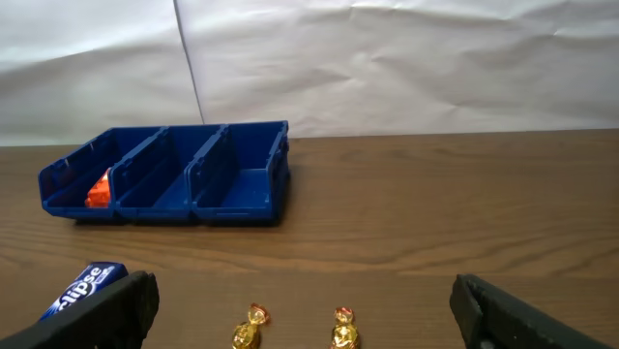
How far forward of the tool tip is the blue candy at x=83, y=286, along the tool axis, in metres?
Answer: approximately 0.135m
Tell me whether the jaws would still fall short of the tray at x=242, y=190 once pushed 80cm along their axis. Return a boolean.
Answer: false
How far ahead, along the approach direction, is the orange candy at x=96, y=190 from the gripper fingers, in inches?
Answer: approximately 11.2in
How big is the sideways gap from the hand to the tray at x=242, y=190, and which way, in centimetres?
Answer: 10.3cm to the left
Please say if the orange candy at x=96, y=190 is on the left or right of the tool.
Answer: left
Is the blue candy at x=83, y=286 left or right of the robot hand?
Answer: left
